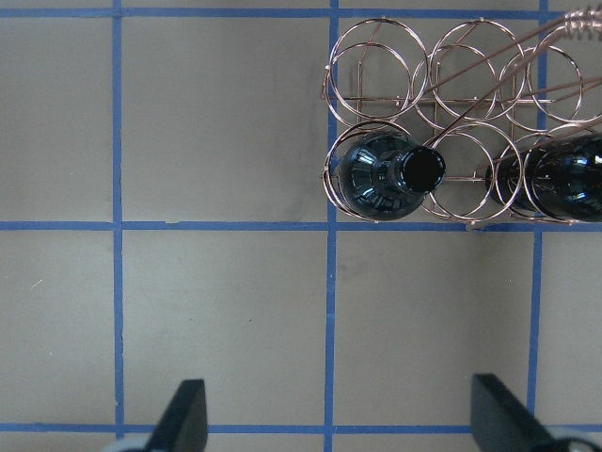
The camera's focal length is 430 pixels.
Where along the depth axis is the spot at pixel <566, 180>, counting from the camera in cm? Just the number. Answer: 34.0
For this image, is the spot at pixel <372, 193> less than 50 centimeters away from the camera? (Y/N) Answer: Y
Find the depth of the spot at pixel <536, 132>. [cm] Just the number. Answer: 46.9
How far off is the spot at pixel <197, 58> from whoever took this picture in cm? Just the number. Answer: 48.6
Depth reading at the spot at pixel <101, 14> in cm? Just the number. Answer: 48.3
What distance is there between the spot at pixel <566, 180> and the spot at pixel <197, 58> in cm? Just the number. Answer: 38.8
